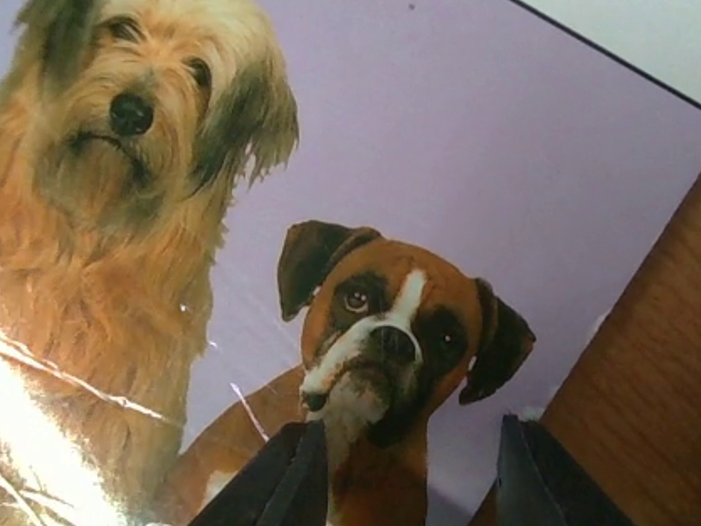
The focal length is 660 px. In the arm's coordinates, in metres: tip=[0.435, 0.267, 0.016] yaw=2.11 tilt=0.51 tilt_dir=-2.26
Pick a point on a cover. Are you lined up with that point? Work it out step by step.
Cover: pixel (370, 71)
Spot straight below the gripper: (411, 453)
Offset right in the picture ~ -0.005 m
Offset up in the picture ~ 0.054 m
Picture right, in the arm's axes = (cos(yaw), sin(yaw)) = (cos(2.11), sin(2.11)) = (-0.513, 0.858)
Picture up, in the arm's axes = (-sin(yaw), cos(yaw)) = (-0.858, -0.513)
Move = offset right * picture right + offset up * picture up = -0.005 * (-0.513, 0.858) + 0.054 * (-0.858, -0.513) = (-0.044, -0.032) m
New position = tip + move = (0.435, 0.267) + (-0.044, -0.032) = (0.391, 0.235) m
Length of the move = sqrt((-0.044)**2 + (-0.032)**2) = 0.054 m
Lined up (within 0.02 m)? 0.054 >= 0.02, so no
